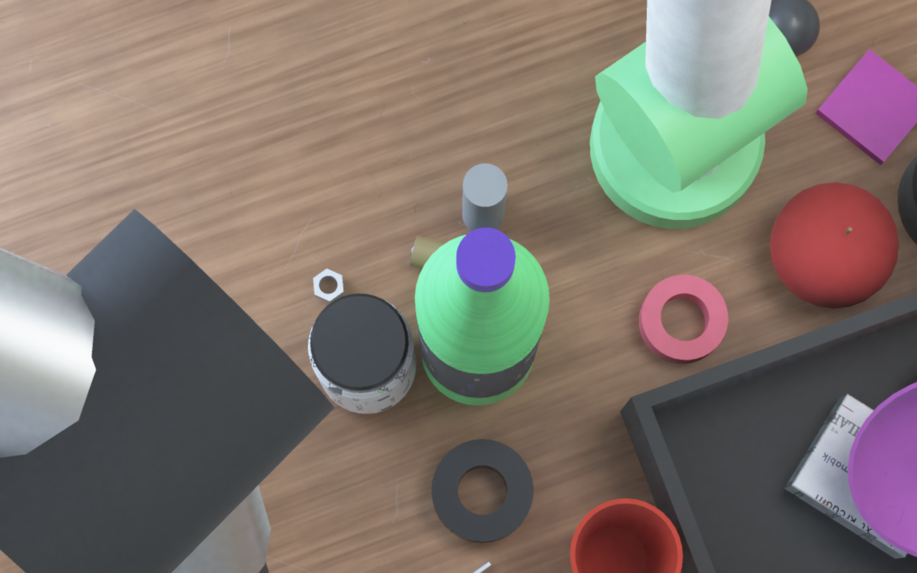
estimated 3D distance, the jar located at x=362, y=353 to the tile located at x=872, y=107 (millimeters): 399
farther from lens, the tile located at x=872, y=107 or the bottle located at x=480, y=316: tile
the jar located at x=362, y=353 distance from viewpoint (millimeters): 1076
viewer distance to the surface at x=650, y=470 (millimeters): 1130
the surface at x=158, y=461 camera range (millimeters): 561
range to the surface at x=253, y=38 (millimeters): 1223
